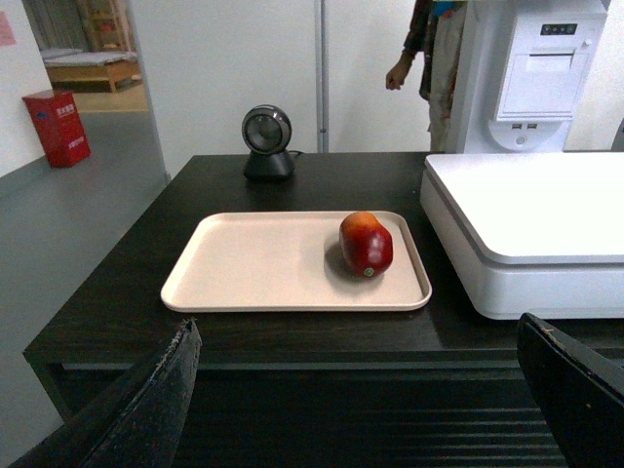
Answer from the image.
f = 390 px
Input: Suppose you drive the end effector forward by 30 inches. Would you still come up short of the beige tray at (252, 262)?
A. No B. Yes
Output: A
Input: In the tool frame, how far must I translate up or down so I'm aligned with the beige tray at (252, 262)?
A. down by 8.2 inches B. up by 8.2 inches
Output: A
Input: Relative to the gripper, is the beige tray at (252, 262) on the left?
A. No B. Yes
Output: B
